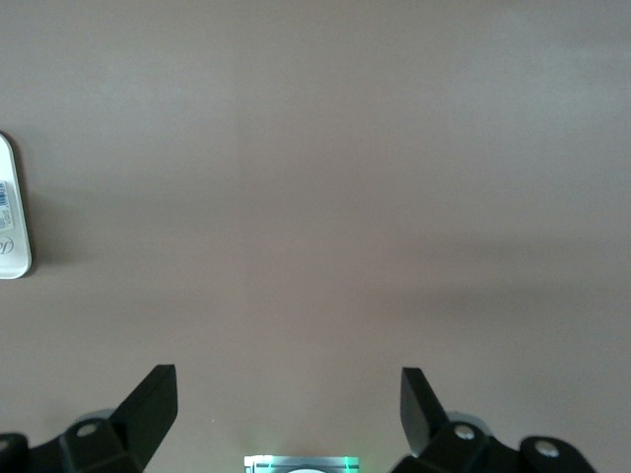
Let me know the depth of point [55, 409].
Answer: 63.5 cm
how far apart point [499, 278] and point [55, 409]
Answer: 75.1 cm
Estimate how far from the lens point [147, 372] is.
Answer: 61.6 cm
